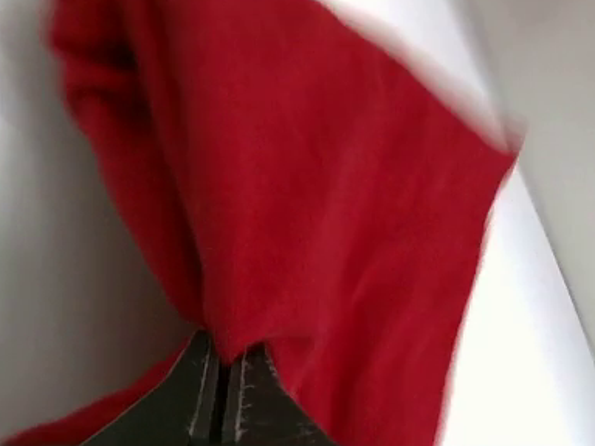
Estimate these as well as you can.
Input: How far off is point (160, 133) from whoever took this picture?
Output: 6 in.
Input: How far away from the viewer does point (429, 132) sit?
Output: 9 in.
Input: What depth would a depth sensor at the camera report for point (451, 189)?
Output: 10 in.
